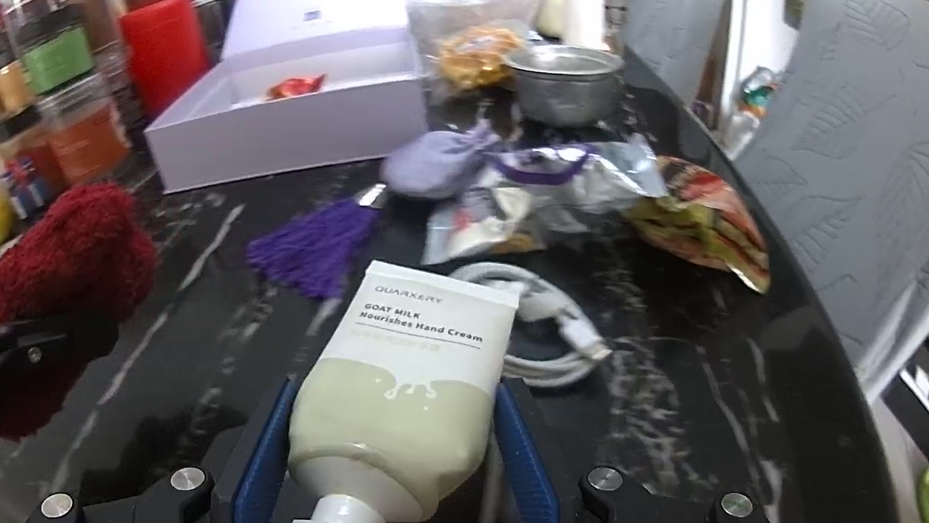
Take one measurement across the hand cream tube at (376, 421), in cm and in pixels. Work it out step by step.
True span ~ 4.8 cm
Opposite edges: (292, 404), (489, 446)
Span in pixels = sqrt((489 - 292)**2 + (446 - 404)**2) = 201 px
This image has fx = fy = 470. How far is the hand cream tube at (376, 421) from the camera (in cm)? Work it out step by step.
Depth = focal length * true span / span in pixels = 470 * 4.8 / 201 = 11.2 cm
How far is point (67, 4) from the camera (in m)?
0.31
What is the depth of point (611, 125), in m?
0.35
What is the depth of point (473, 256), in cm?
22.5
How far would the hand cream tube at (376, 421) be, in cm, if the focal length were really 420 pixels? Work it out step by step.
Depth = focal length * true span / span in pixels = 420 * 4.8 / 201 = 10.0 cm
